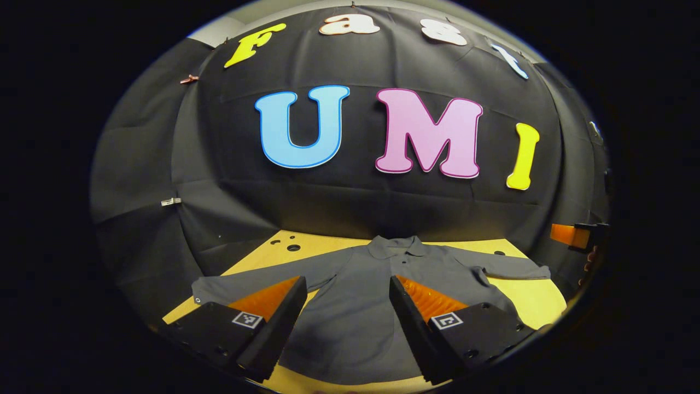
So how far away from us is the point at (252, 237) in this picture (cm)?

77.9 cm

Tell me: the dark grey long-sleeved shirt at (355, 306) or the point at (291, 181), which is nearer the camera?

The dark grey long-sleeved shirt at (355, 306)

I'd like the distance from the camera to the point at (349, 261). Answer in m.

0.555 m

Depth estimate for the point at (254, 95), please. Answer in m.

0.473 m

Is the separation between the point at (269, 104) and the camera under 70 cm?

Yes

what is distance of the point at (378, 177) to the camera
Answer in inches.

21.8 in

